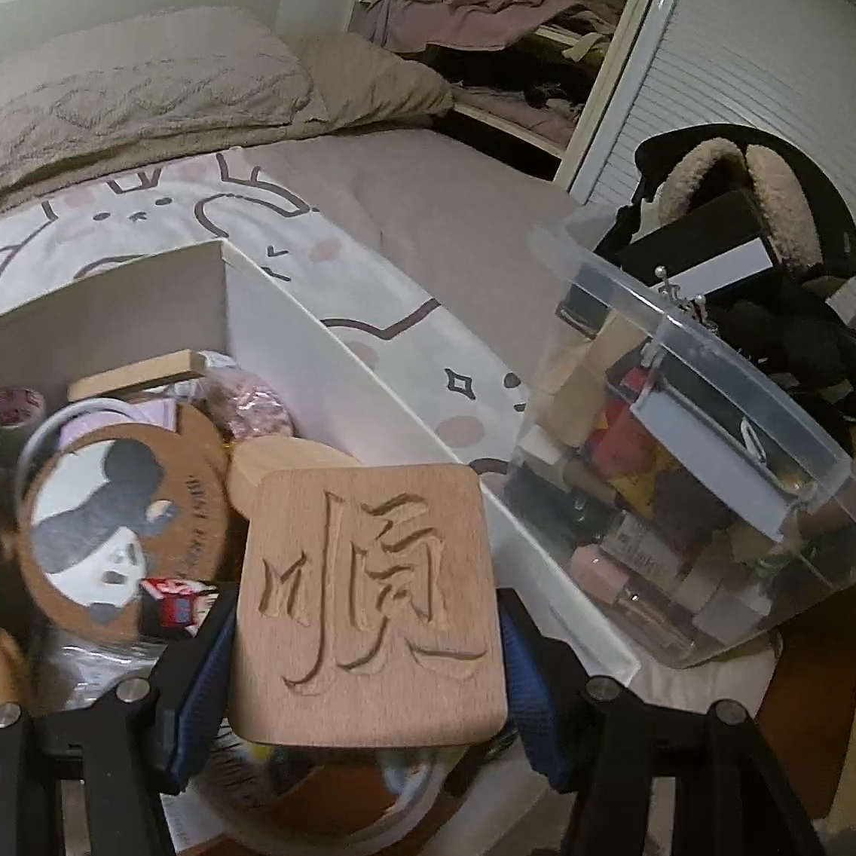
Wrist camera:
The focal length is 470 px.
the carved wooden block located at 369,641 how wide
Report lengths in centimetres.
Around 6.0 centimetres.

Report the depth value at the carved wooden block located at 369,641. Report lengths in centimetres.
Around 9.8 centimetres.

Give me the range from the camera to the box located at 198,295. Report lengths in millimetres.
Around 264 millimetres.

